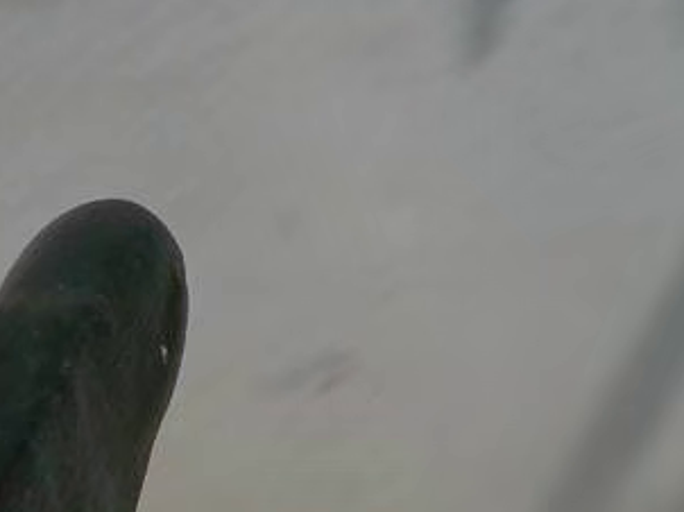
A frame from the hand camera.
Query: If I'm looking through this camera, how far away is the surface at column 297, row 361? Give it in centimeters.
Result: 29.3 centimeters.
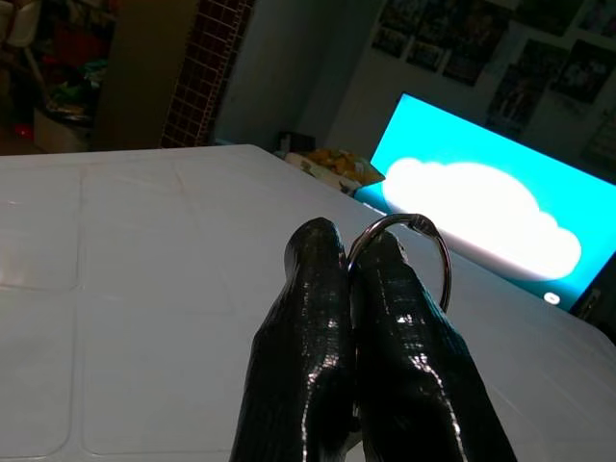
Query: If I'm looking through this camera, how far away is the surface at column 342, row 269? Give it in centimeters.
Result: 7.6 centimeters.
